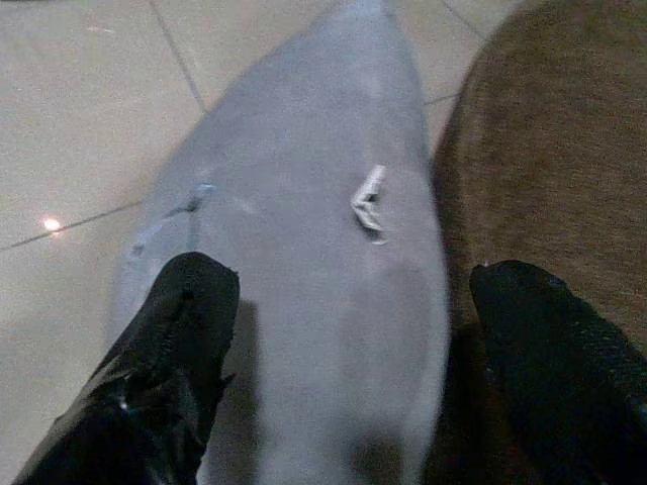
[request] The spot at pixel 165,294: more than 18 cm from the lens or not? (yes/no)
[reply] No
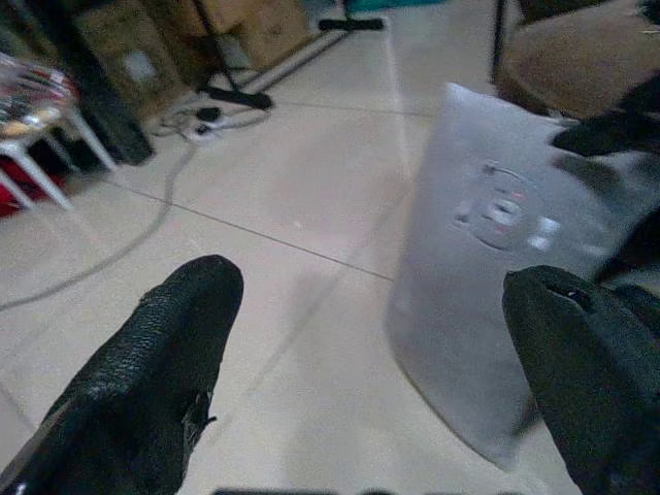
[request] The spot at pixel 303,334: more than 150 cm from the lens or not? (yes/no)
[reply] No
